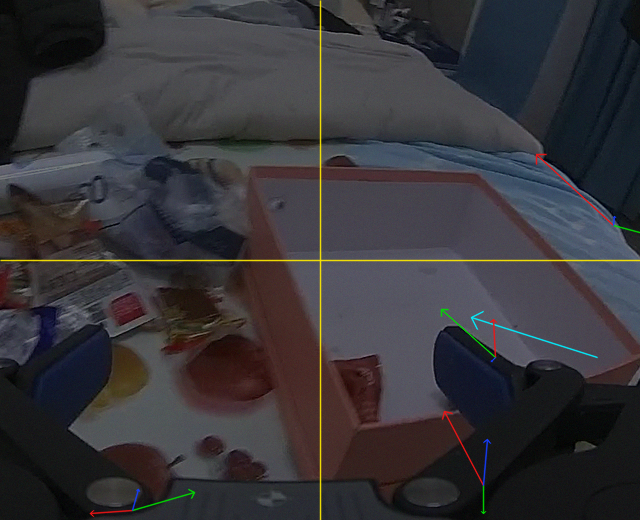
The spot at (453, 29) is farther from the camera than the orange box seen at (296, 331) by 61.2 inches.
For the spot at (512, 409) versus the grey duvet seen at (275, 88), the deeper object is the grey duvet seen at (275, 88).
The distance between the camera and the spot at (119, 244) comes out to 22.8 inches.
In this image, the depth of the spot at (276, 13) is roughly 50.9 inches.
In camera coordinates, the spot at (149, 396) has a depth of 17.4 inches.
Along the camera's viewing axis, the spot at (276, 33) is 46.3 inches out.
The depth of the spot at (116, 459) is 15.0 inches.
